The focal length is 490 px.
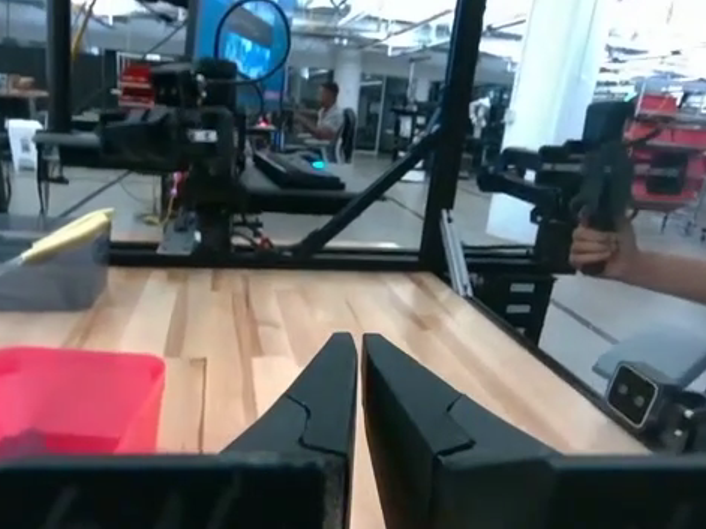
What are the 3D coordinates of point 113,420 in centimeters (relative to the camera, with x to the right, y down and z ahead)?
(-17.6, 11.4, 34.1)

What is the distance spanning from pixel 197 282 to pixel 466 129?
46.8 centimetres

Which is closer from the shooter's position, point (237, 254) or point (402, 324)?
point (402, 324)

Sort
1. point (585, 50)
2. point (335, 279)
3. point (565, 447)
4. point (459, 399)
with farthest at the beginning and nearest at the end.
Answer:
point (585, 50) → point (335, 279) → point (565, 447) → point (459, 399)

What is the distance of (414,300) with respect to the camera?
69.5 cm

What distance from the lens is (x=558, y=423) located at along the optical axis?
1.445 feet

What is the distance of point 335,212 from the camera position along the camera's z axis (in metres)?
1.150

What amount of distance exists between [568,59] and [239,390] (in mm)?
4188

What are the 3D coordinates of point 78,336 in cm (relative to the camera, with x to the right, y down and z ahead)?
(-28.7, 7.5, 48.4)

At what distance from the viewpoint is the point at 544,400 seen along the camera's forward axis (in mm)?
474

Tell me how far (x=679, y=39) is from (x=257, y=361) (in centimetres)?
481.5

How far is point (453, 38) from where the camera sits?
0.725 m

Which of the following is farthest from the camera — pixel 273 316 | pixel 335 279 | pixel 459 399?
pixel 335 279

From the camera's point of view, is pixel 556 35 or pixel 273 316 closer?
pixel 273 316

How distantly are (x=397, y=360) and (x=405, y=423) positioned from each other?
0.019 m

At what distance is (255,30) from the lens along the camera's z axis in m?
1.217

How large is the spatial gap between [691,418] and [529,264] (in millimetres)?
486

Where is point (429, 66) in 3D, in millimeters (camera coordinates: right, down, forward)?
(661, -1741, 4339)

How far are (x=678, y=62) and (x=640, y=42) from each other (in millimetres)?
321

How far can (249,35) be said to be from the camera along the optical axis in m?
1.182

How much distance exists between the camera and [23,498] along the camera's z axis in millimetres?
33

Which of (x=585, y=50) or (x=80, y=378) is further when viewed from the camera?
(x=585, y=50)

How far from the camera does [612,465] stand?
0.120 feet
